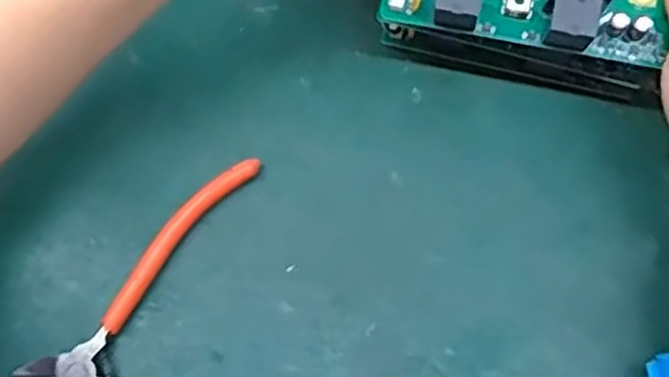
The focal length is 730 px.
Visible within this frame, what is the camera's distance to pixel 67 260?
35.9cm

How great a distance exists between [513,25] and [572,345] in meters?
0.151

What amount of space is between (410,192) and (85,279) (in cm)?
16.4

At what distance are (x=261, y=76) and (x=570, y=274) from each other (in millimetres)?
185

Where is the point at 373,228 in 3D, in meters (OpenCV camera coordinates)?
(0.019, 0.019, 0.357)

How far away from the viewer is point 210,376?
0.344 meters

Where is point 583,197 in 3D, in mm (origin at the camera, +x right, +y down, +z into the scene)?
(122, 4, 355)

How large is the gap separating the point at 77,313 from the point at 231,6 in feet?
0.577

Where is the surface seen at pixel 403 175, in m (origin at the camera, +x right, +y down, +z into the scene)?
(0.035, -0.007, 0.363)

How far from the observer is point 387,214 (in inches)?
14.09

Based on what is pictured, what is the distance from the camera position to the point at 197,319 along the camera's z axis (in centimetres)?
35.2

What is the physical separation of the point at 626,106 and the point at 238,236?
0.206m

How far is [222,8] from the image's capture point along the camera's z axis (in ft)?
1.282

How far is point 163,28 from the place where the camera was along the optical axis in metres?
0.386

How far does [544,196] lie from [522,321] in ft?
0.201

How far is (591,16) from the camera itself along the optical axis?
1.001 feet

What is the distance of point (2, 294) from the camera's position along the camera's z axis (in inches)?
13.95

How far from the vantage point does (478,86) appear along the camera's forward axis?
37.4 cm
